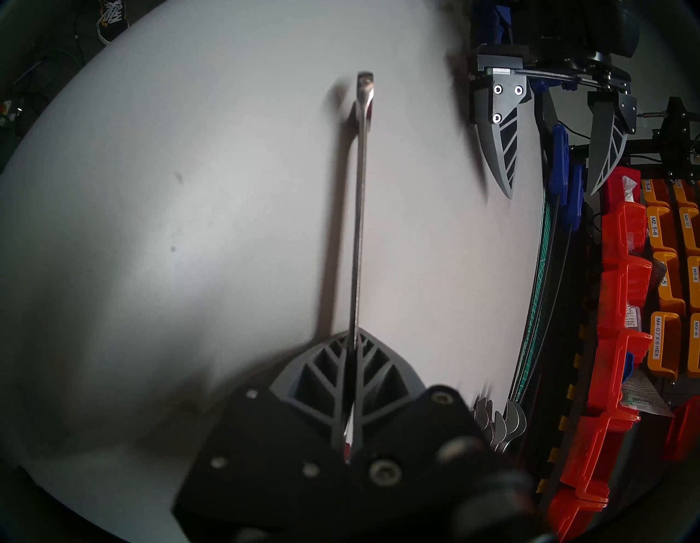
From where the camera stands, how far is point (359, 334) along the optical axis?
0.108 m

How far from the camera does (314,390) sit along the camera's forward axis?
8.6cm

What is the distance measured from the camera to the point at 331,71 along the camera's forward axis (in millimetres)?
105

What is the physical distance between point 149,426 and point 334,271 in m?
0.082

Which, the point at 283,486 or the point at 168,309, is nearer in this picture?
the point at 283,486

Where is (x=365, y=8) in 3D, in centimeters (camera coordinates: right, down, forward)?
(1.1, -13.6, 11.7)

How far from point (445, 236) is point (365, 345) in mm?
100

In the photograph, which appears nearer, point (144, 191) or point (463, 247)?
point (144, 191)

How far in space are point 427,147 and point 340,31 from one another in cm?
7.7

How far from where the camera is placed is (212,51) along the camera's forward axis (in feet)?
0.242

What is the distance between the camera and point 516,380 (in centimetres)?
29.7

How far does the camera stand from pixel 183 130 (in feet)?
0.234

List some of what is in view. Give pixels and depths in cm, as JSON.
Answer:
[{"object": "wide light-grey matte table", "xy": [189, 227], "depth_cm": 7.4}]

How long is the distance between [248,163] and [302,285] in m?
0.046

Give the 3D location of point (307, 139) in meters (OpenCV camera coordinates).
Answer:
(-0.014, -0.050, 0.099)

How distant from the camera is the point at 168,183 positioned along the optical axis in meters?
0.070

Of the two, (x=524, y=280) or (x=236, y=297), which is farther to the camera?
(x=524, y=280)

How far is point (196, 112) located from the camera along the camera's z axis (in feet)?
0.240
